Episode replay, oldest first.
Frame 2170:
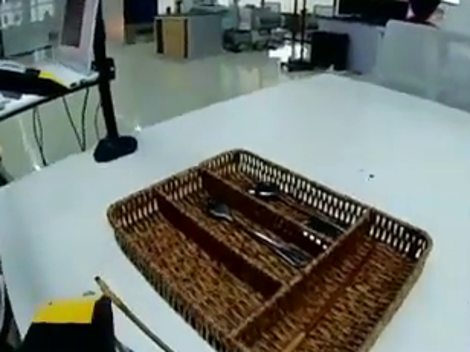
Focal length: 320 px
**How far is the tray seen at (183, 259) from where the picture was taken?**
Approximately 0.397 m

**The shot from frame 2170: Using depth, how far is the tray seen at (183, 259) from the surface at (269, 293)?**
Approximately 0.125 m

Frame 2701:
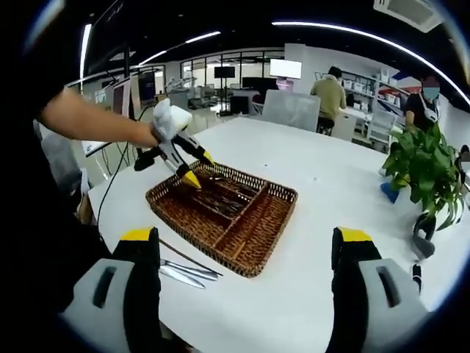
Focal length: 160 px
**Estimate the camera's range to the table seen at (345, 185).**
Approximately 0.499 m

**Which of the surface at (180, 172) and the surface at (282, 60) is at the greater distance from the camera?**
The surface at (282, 60)

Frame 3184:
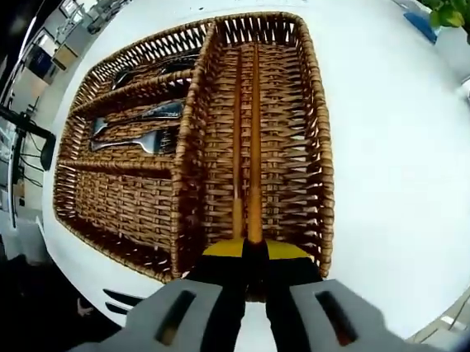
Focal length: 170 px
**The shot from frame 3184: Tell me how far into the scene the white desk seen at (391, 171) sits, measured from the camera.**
Approximately 0.122 m

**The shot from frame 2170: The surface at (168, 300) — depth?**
Approximately 0.335 m

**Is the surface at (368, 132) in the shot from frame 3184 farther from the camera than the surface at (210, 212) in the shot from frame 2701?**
No

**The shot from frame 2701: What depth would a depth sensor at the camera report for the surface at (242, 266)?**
Approximately 0.222 m

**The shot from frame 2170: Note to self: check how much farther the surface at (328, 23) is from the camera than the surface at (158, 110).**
Approximately 1.014 m

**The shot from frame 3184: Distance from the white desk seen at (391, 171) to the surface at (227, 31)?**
Approximately 0.238 m

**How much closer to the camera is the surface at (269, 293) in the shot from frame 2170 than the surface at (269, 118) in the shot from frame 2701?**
0.893 m

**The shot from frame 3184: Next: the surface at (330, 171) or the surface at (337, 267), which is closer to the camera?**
The surface at (330, 171)

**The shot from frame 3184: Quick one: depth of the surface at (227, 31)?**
Approximately 0.150 m

